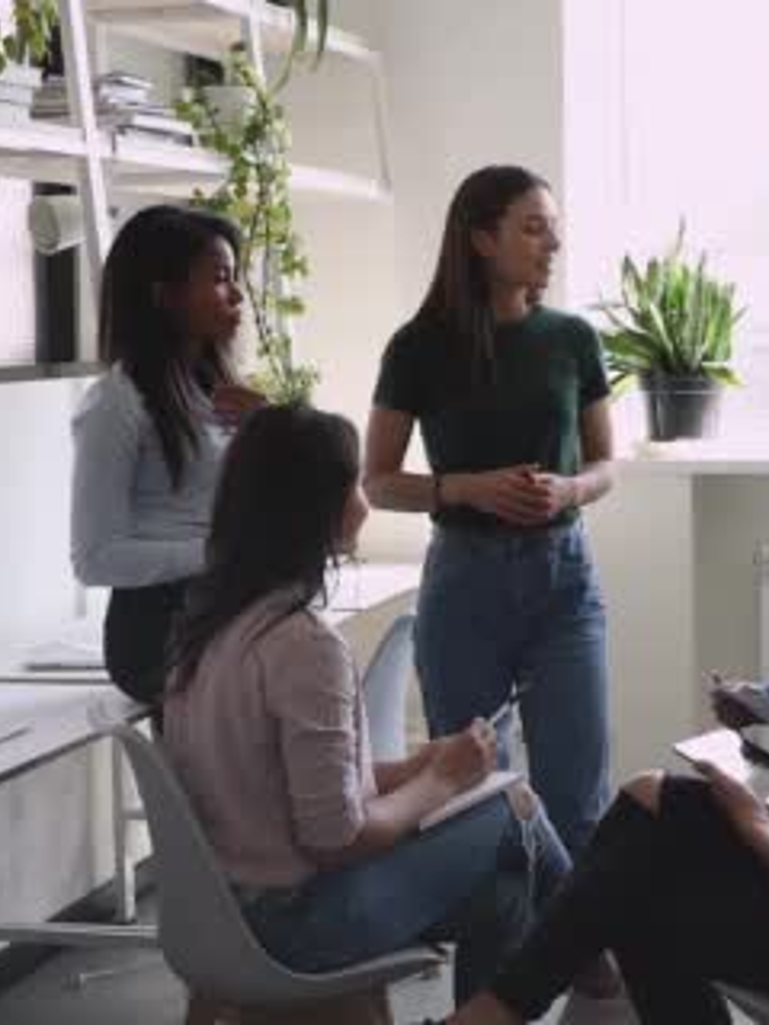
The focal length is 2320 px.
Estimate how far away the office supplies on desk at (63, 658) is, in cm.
401.2
